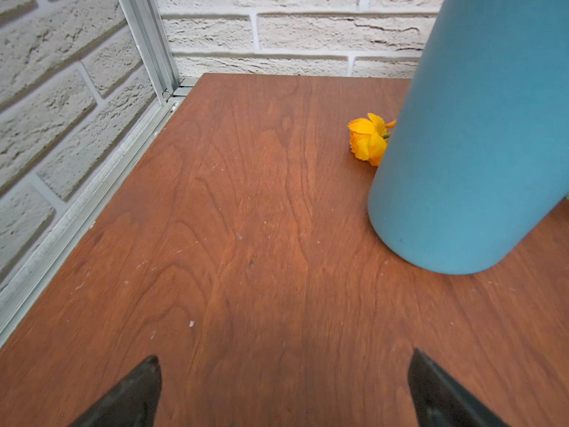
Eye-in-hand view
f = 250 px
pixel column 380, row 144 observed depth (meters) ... 0.238
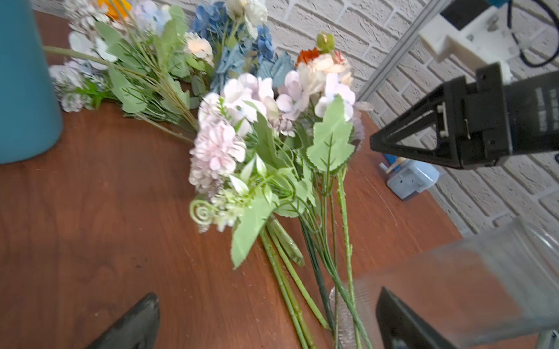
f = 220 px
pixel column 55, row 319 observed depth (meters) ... 0.158
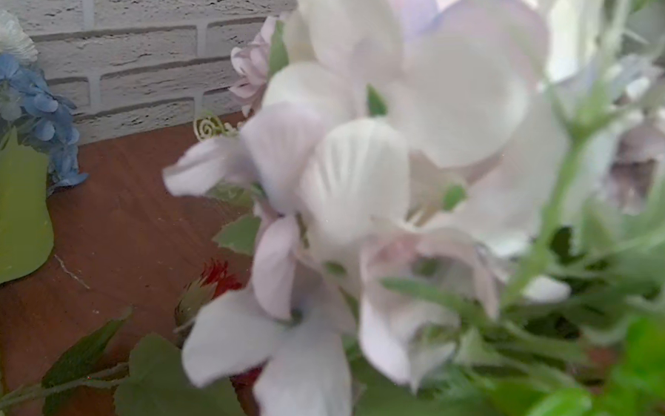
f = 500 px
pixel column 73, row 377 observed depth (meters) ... 0.331
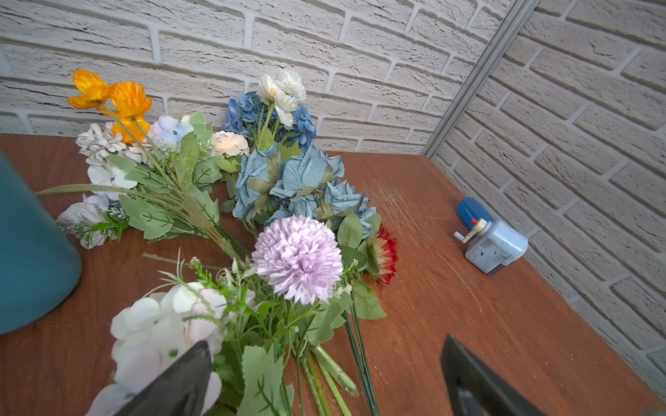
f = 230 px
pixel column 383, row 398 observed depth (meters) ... 0.262
